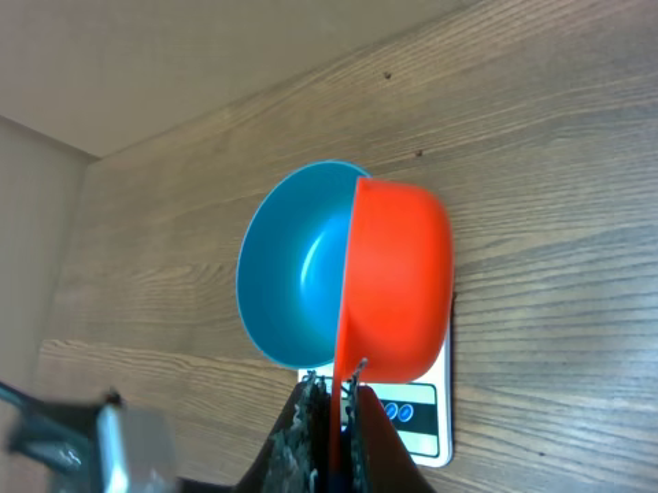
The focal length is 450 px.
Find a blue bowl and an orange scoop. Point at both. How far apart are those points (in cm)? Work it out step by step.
Blue bowl: pixel (291, 258), depth ≈ 43.0 cm
Orange scoop: pixel (395, 310), depth ≈ 10.2 cm
Difference across the image ≈ 6.5 cm
Depth difference = 43.0 - 10.2 = 32.8 cm
Total distance = sqrt(difference across the image^2 + depth difference^2) = sqrt(6.5^2 + 32.8^2) = 33.4 cm
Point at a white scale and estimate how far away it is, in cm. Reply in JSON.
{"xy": [416, 401], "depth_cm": 35.5}
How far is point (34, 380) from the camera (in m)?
0.843
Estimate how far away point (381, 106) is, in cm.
48.7
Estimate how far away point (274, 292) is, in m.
0.414
